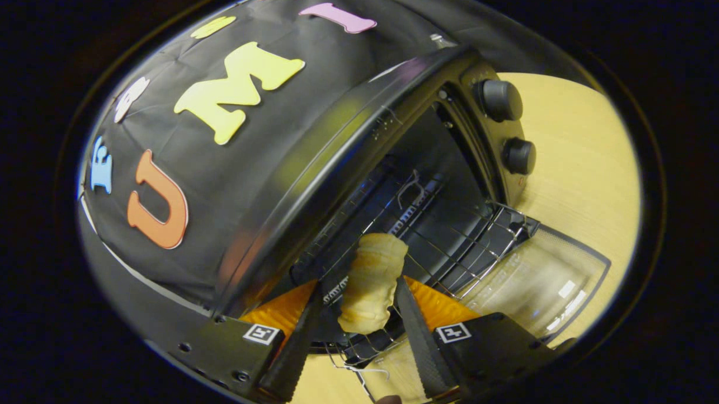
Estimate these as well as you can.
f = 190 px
depth from camera for the surface at (373, 240)
15.1cm.
Let me know the depth of the surface at (401, 124).
7.1cm.
Please give distance of the toaster oven located at (332, 169) from the surface at (292, 337).
9.2cm.
Is the toaster oven located at (332, 169) nearer to the camera than the surface at (376, 256), or the other way round?
The toaster oven located at (332, 169).
What's the depth to the surface at (225, 206)?
42.1cm.
Judging from the image, how far is the surface at (266, 129) from the surface at (401, 124)?
47.9cm.
distance the surface at (303, 269) and the surface at (373, 240)
18.6cm.
